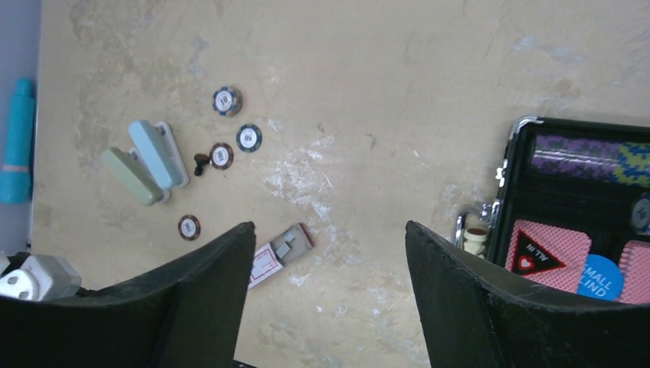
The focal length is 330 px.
Compared with the spot at pixel column 514, row 317, is the spot at pixel column 194, row 137 closer to the camera?

no

Check the photo: how much farther is the spot at pixel column 351, row 72 than the spot at pixel column 125, row 302 in centimeters?

35.7

What's farther from the viewpoint: the spot at pixel column 11, row 240 or the spot at pixel column 161, row 162?

spot at pixel column 11, row 240

Could you estimate how far the spot at pixel column 491, row 83 is from the camera in centimeters?

36.7

Give me the direct distance from the spot at pixel column 125, row 302 to the spot at pixel column 491, row 83. Measure in centimeters.

40.0

